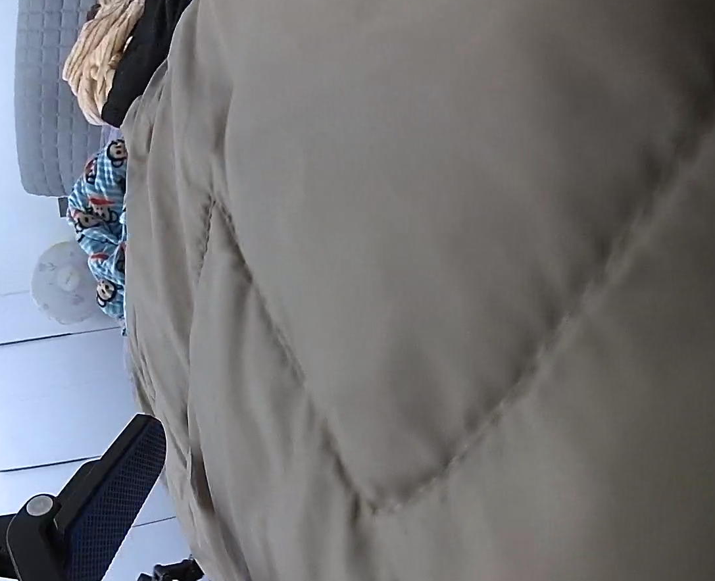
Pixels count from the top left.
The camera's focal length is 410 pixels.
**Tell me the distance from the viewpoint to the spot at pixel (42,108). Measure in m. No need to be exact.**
It's 1.09 m away.

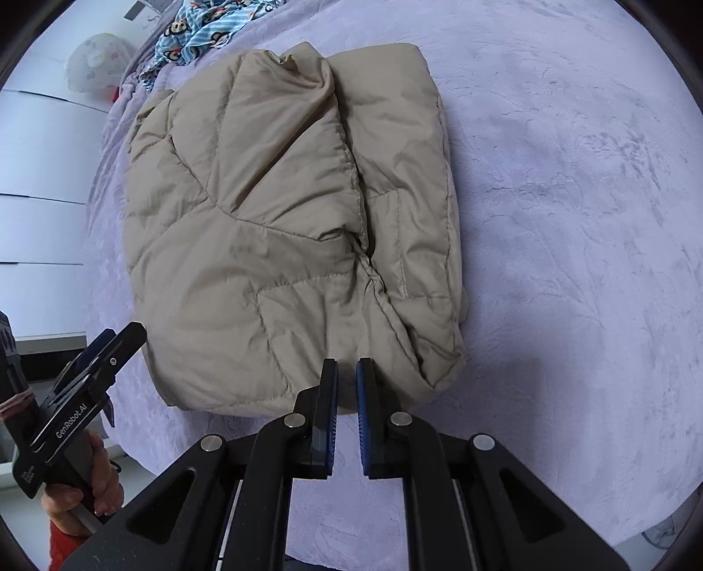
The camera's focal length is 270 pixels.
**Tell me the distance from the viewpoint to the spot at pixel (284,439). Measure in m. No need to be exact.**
It's 0.07 m away.

